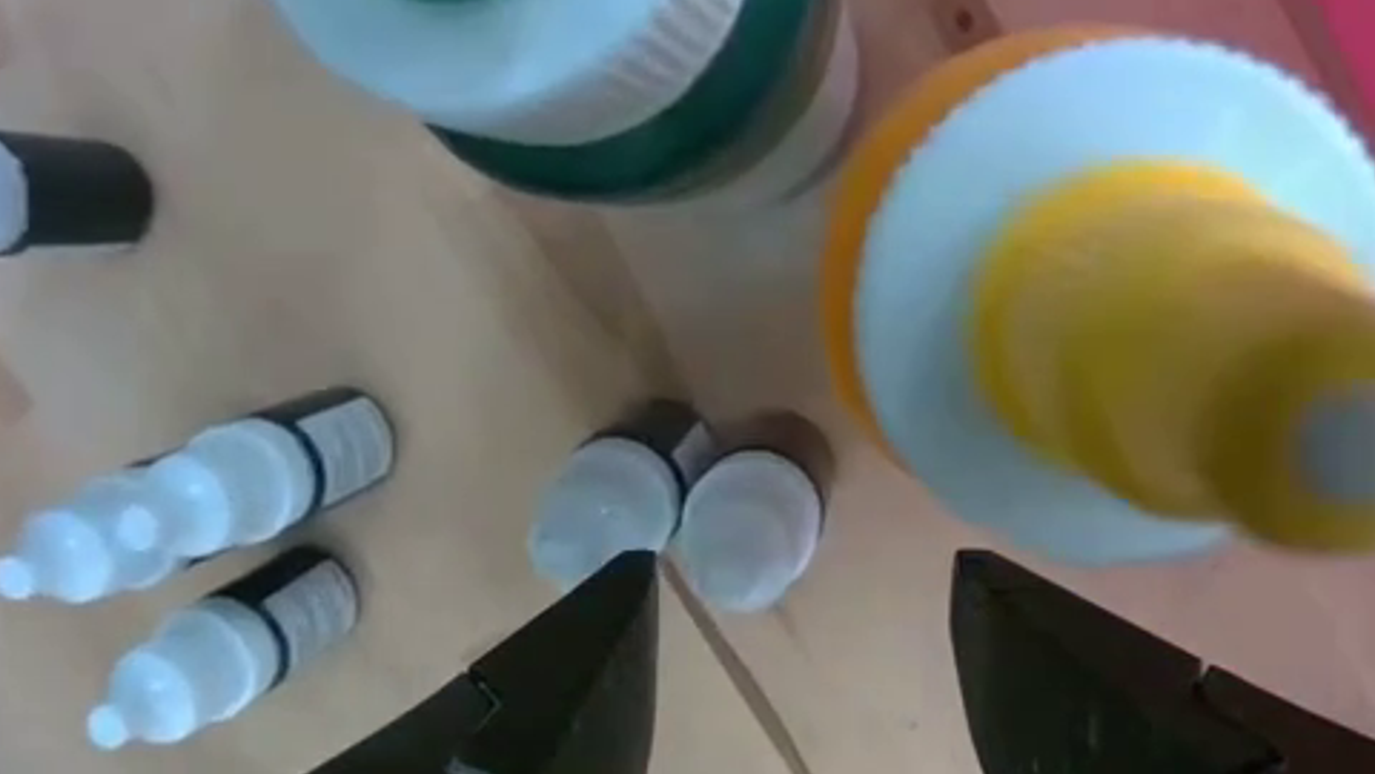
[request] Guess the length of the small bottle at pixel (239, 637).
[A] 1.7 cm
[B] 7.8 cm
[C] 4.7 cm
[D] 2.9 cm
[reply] C
